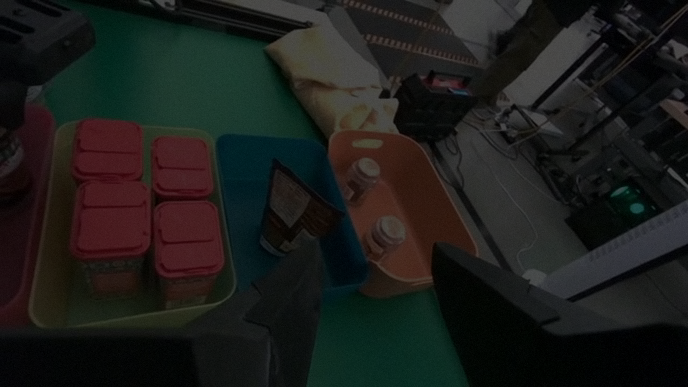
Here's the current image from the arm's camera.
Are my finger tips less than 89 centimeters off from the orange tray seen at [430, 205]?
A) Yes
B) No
A
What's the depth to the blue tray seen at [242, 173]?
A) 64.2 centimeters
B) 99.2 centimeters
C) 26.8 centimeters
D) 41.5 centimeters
D
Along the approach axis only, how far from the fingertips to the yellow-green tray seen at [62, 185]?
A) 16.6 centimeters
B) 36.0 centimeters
A
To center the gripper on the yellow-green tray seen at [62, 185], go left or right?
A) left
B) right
A
